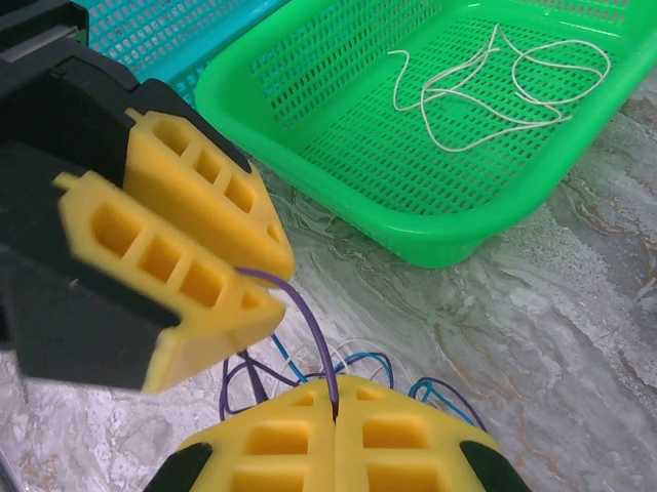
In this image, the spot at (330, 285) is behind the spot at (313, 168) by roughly 67 mm.
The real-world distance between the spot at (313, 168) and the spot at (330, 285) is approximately 99 mm.
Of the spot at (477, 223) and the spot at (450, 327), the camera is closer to the spot at (477, 223).
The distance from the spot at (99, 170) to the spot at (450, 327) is 219 mm.
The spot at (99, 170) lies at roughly 107 mm from the camera.
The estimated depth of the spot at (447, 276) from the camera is 278 mm.
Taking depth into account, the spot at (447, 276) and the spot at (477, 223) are 100 mm apart.
